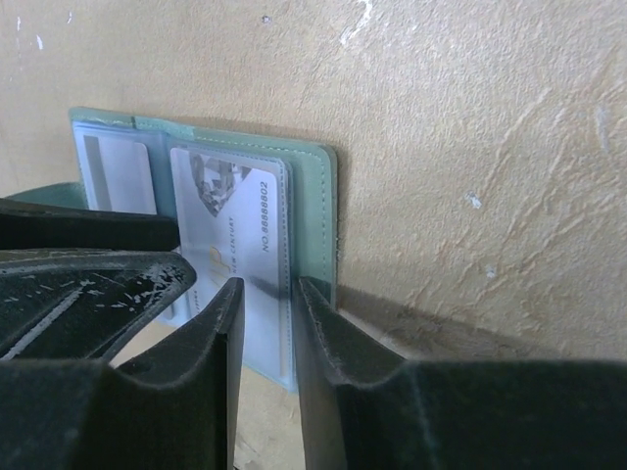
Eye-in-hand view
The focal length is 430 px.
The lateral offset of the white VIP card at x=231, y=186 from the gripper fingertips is 1.3 cm left.
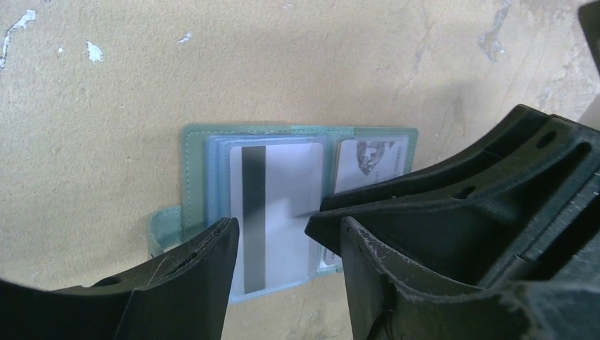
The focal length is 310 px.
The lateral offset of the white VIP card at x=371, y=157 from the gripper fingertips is 5.2 cm right.
